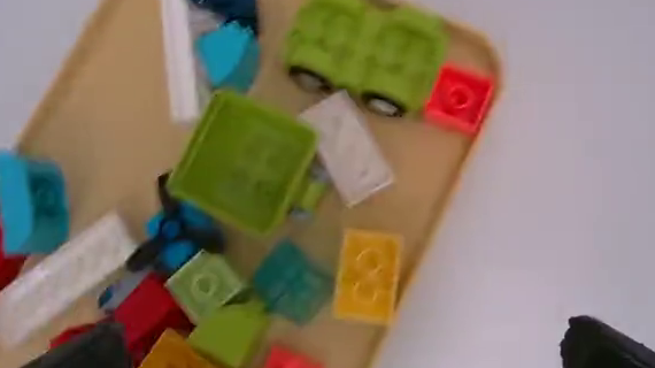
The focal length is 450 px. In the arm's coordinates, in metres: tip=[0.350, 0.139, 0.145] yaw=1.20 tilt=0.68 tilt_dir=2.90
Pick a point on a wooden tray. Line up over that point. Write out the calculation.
Wooden tray: at (107, 124)
Going straight down, the gripper lands at: (377, 303)
Offset right in the image ≈ -0.179 m
Offset up in the image ≈ 0.116 m
Image right, in the arm's axes = (cos(yaw), sin(yaw)) = (cos(1.20), sin(1.20)) = (0.362, 0.932)
Image up, in the arm's axes = (-sin(yaw), cos(yaw)) = (-0.932, 0.362)
Move = offset right · image right + offset up · image up = -0.179 · (0.362, 0.932) + 0.116 · (-0.932, 0.362) = (-0.173, -0.125) m
Target = tip + move = (0.350, 0.139) + (-0.173, -0.125) = (0.177, 0.014) m
Length of the move = √((-0.173)² + (-0.125)²) = 0.213 m
Lined up already (within 0.02 m)? 0.213 ≥ 0.02, so no
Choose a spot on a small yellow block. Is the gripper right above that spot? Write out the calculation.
Small yellow block: at (369, 275)
Going straight down, the gripper lands at: (377, 303)
Offset right in the image ≈ -0.004 m
Offset up in the image ≈ 0.015 m
Image right, in the arm's axes = (cos(yaw), sin(yaw)) = (cos(1.20), sin(1.20)) = (0.362, 0.932)
Image up, in the arm's axes = (-sin(yaw), cos(yaw)) = (-0.932, 0.362)
Move = offset right · image right + offset up · image up = -0.004 · (0.362, 0.932) + 0.015 · (-0.932, 0.362) = (-0.015, 0.002) m
Target = tip + move = (0.350, 0.139) + (-0.015, 0.002) = (0.335, 0.141) m
Length of the move = √((-0.015)² + 0.002²) = 0.015 m
Lined up (within 0.02 m)? 0.015 < 0.02, so yes
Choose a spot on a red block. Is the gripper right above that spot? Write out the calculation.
Red block: at (461, 99)
Going straight down, the gripper lands at: (377, 303)
Offset right in the image ≈ 0.052 m
Offset up in the image ≈ 0.115 m
Image right, in the arm's axes = (cos(yaw), sin(yaw)) = (cos(1.20), sin(1.20)) = (0.362, 0.932)
Image up, in the arm's axes = (-sin(yaw), cos(yaw)) = (-0.932, 0.362)
Move = offset right · image right + offset up · image up = 0.052 · (0.362, 0.932) + 0.115 · (-0.932, 0.362) = (-0.088, 0.090) m
Target = tip + move = (0.350, 0.139) + (-0.088, 0.090) = (0.262, 0.229) m
Length of the move = √((-0.088)² + 0.090²) = 0.126 m
Lined up (within 0.02 m)? 0.126 ≥ 0.02, so no
